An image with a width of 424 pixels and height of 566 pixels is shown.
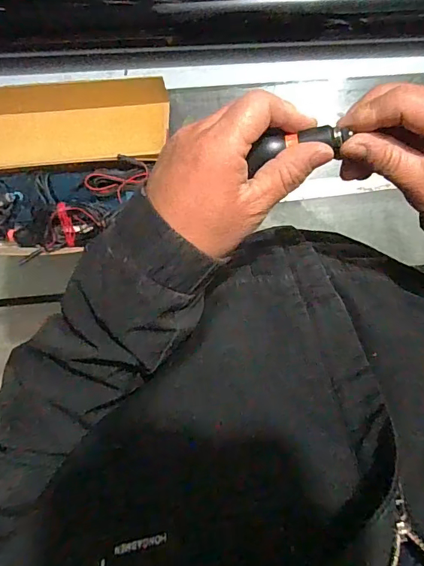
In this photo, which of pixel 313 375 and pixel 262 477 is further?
pixel 313 375

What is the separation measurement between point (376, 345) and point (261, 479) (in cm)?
10.4

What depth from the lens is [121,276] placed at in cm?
28.2

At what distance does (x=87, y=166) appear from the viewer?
28.47 inches

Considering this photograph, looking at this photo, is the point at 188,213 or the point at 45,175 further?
the point at 45,175

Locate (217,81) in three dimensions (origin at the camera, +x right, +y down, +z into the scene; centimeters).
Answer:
(1.1, -35.1, 73.2)

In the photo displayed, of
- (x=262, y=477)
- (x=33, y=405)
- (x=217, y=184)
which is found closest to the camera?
(x=262, y=477)

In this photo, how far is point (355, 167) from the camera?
309 millimetres

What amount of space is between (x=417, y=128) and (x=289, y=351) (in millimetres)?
158

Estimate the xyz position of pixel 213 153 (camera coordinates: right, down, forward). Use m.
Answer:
(0.002, -0.076, 0.251)

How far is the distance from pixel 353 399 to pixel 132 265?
0.147m

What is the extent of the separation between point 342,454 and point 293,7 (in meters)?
0.802

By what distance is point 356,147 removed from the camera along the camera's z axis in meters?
0.272

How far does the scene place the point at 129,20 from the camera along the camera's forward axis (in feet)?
2.564

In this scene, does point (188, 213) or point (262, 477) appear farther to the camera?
point (188, 213)

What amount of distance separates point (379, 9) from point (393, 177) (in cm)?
65.8

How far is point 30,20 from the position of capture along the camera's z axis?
0.792 m

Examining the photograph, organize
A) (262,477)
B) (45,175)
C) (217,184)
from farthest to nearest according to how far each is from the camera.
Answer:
(45,175) > (217,184) > (262,477)

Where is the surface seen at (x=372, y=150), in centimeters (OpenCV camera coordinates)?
(10.4, -8.5, 27.0)

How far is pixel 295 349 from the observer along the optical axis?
28.7cm

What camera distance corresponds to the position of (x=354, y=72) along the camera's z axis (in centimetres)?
75.1

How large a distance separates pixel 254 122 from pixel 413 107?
95mm

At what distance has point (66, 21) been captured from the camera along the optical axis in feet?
2.563
